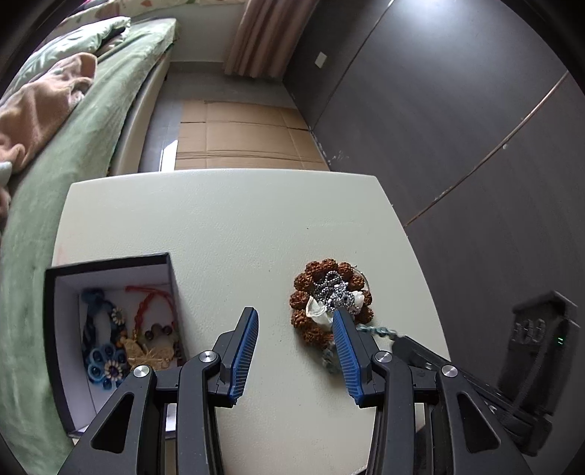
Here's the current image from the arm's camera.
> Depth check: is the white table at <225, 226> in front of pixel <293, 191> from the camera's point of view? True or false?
True
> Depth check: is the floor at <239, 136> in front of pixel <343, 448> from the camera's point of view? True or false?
False
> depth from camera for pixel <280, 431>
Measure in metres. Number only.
0.139
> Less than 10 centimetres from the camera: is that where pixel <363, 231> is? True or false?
False
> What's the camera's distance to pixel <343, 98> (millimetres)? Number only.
891
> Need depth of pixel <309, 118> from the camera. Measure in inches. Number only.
45.8
